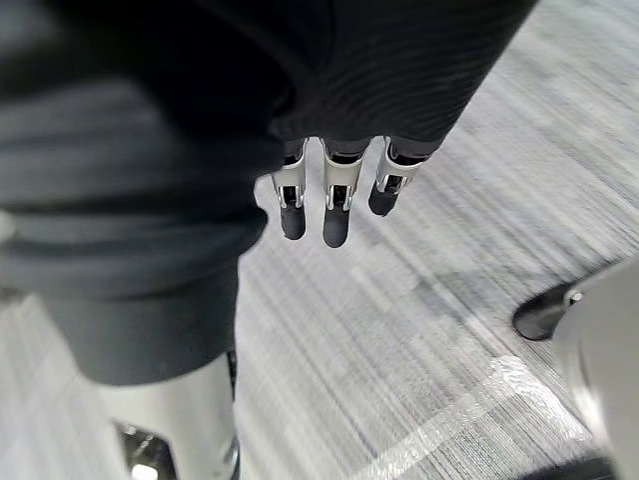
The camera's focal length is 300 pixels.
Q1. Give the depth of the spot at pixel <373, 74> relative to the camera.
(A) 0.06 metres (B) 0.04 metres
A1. A

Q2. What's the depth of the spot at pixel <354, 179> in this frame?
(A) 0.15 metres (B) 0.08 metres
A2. A

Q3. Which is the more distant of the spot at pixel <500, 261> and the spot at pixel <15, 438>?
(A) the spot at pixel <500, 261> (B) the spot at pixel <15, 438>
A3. B

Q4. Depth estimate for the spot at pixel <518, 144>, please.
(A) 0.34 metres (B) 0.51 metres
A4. B

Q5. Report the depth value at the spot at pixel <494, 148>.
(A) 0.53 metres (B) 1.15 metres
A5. A

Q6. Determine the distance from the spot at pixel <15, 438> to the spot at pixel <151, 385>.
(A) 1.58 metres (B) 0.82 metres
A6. A

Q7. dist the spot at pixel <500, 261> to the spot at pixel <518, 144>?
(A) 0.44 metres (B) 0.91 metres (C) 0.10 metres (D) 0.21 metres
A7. D

